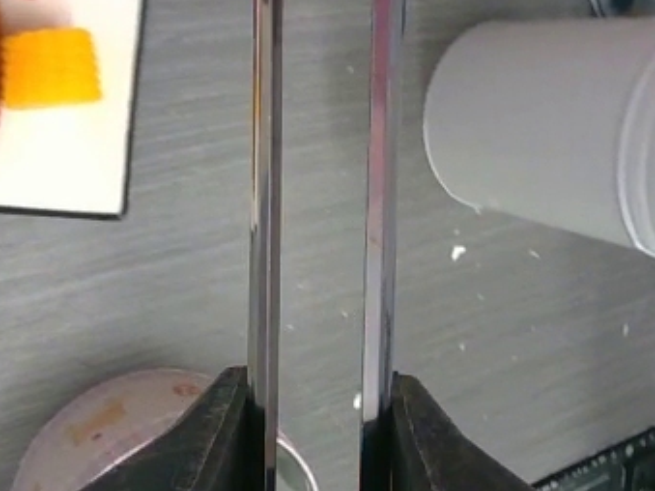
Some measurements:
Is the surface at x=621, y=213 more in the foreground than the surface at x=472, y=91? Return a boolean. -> True
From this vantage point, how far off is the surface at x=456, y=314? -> 0.467 meters.
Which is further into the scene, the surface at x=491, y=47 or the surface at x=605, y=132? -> The surface at x=491, y=47.
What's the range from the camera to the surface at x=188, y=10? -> 0.343 meters.
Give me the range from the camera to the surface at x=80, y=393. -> 0.354 meters.
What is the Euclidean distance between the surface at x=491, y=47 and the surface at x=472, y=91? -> 0.025 meters.
